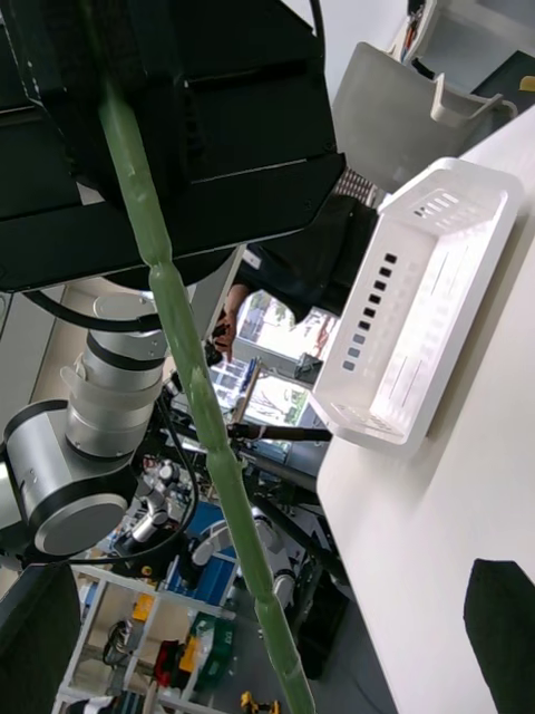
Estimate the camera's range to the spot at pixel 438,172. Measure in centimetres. around 54.3 centimeters
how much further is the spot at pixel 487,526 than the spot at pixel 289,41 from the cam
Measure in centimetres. around 28.2 centimeters
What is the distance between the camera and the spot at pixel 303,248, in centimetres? around 121.3 centimeters
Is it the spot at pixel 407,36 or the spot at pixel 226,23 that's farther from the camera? the spot at pixel 407,36
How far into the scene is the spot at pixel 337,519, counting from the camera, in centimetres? around 77.0 centimeters
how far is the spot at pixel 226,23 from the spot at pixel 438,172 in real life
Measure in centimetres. around 50.8 centimeters
